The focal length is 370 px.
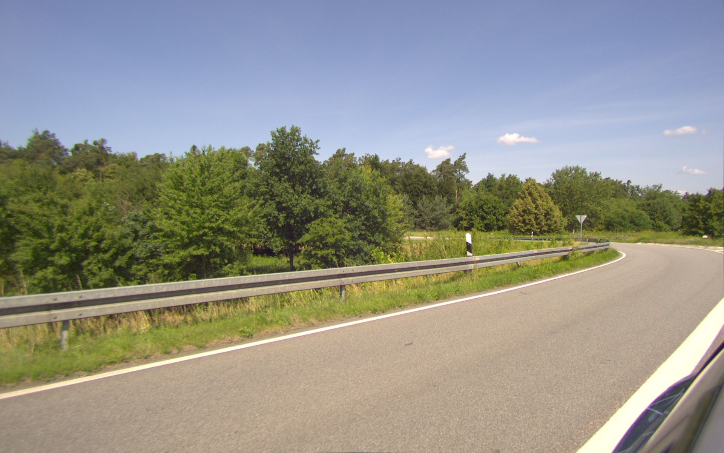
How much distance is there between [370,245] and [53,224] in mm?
18360

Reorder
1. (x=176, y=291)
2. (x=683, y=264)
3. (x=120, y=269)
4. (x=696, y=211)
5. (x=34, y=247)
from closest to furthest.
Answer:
(x=683, y=264)
(x=34, y=247)
(x=120, y=269)
(x=176, y=291)
(x=696, y=211)

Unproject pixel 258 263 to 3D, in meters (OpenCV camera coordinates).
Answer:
(-10.30, 4.11, 39.13)

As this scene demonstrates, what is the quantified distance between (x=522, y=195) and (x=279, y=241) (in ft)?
151

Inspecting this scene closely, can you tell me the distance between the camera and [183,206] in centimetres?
1991

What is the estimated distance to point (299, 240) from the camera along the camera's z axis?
77.7 feet

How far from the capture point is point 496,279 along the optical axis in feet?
31.0

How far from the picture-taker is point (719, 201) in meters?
45.6

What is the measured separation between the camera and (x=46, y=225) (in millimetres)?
16339

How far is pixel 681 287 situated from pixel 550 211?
51.5 metres

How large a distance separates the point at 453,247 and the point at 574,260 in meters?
4.67

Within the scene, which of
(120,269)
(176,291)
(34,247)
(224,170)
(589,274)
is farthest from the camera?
(176,291)

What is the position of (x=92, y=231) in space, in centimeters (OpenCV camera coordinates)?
(-1263, 43, 1785)

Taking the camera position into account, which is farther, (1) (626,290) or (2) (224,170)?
(2) (224,170)

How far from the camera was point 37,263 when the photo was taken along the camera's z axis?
16296 millimetres

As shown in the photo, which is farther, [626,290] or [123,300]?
[123,300]

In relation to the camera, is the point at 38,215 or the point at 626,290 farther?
the point at 38,215

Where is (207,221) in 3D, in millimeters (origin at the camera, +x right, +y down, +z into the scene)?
(-8013, -54, 20074)

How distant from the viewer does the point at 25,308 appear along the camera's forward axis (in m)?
15.9

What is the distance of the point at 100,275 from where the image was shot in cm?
1685

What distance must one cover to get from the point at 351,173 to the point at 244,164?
833 cm

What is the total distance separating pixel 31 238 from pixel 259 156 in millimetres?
14371

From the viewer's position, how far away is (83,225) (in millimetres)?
16987
